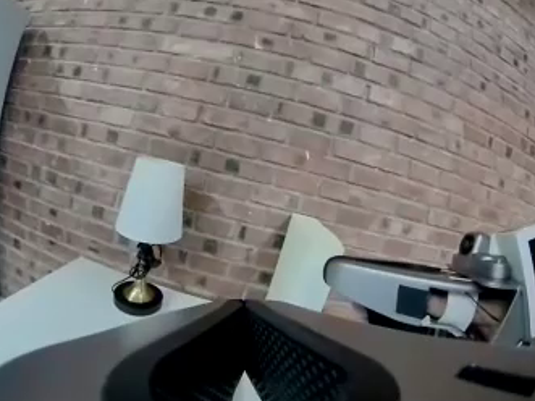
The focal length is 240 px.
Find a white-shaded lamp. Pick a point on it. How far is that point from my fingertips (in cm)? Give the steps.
Where the fingertips would meet: pixel (265, 291), depth ~ 11.0 cm
White-shaded lamp: pixel (149, 219), depth ~ 50.8 cm
Forward = object depth - fingertip depth = 50.8 - 11.0 = 39.8 cm
Right of the fingertips ~ -22.5 cm
Down from the fingertips ~ 3.4 cm
Distance = sqrt(forward**2 + right**2 + down**2) = sqrt(39.8**2 + (-22.5)**2 + 3.4**2) = 45.8 cm
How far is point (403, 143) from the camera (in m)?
0.648
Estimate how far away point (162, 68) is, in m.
0.649
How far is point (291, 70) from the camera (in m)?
0.640
